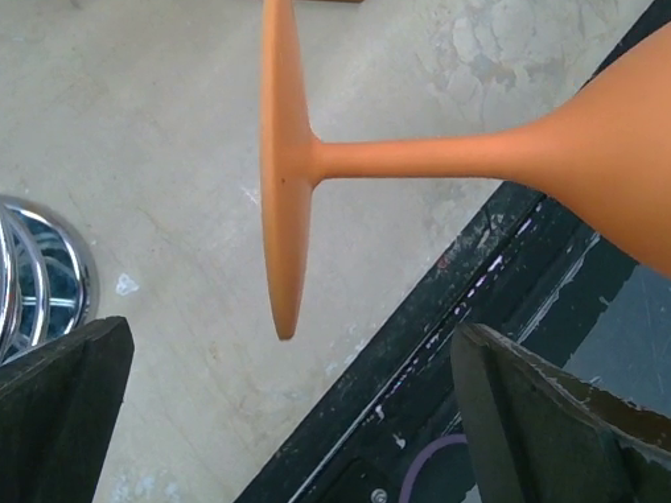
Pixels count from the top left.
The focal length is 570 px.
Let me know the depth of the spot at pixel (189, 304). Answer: About 45.3cm.
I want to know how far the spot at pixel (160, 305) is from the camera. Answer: About 44.8cm from the camera.
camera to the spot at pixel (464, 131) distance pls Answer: I'd estimate 52.4cm.
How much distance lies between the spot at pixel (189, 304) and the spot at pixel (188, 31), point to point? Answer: roughly 22.9cm
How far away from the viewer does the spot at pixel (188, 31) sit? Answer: 47.0cm.
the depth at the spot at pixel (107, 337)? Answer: That's 12.8cm.
